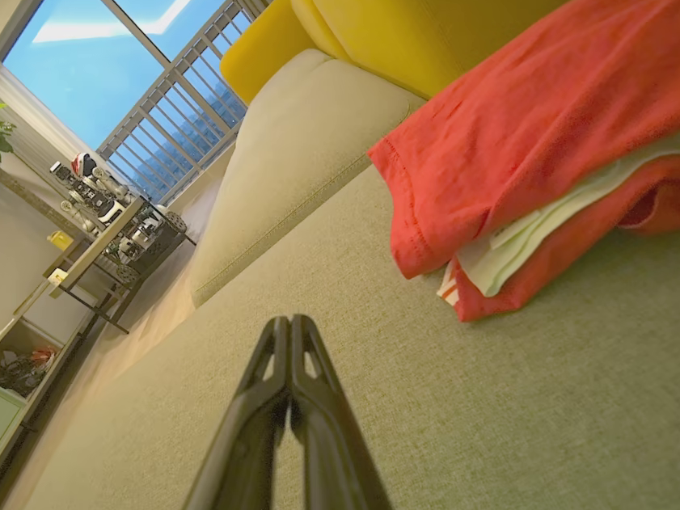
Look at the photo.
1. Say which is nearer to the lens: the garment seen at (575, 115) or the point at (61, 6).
the garment seen at (575, 115)
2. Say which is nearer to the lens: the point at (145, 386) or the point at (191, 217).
the point at (145, 386)
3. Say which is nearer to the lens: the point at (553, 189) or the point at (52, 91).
the point at (553, 189)
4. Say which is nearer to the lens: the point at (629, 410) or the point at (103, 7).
the point at (629, 410)
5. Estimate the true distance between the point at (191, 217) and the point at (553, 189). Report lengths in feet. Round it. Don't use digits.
twelve feet
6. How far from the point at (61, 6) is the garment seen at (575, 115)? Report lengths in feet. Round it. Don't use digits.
fifteen feet
